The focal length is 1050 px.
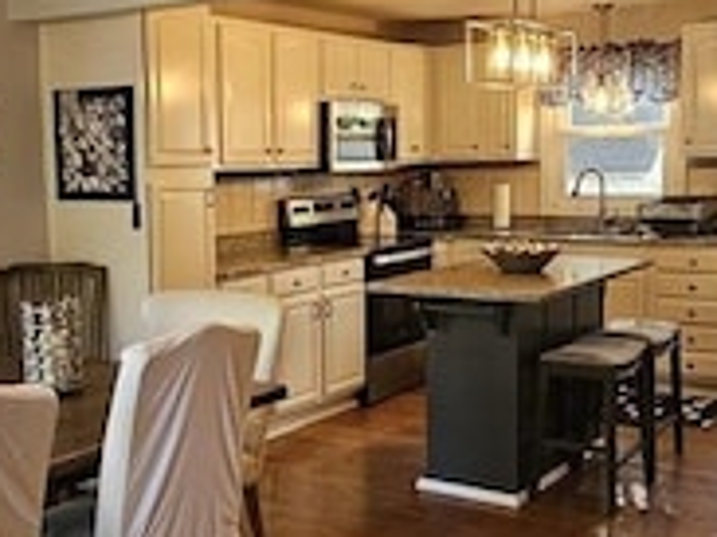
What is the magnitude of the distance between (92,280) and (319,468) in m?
1.30

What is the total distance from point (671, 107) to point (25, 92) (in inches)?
150

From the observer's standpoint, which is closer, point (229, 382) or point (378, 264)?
point (229, 382)

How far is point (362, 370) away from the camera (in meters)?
5.75

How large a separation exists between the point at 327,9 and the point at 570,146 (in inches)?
72.3

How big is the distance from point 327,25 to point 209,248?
2.11 metres

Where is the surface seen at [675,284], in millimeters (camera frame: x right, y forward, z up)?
(1717, 6010, -93)

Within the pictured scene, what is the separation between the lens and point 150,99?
4412 millimetres

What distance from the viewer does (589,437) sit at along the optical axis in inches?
181

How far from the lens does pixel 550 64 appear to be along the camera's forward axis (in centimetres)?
465

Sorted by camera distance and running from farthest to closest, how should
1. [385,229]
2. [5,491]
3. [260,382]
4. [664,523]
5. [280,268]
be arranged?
[385,229] > [280,268] > [664,523] > [260,382] > [5,491]

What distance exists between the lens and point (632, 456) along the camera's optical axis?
15.5ft

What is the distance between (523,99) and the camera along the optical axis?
6.80m

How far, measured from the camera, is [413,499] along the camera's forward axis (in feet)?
13.8

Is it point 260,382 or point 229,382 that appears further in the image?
point 260,382

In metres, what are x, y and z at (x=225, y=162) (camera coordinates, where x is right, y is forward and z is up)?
(-0.66, 5.04, 0.50)

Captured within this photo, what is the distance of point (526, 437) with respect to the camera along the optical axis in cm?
421

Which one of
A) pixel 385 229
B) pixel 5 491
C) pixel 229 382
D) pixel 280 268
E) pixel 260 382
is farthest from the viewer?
pixel 385 229

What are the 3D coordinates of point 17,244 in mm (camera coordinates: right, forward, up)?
(-1530, 4566, 103)

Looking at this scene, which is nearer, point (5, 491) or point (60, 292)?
point (5, 491)

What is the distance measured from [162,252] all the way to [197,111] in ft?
2.29

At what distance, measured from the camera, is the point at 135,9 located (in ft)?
13.7

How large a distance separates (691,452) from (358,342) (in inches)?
69.4
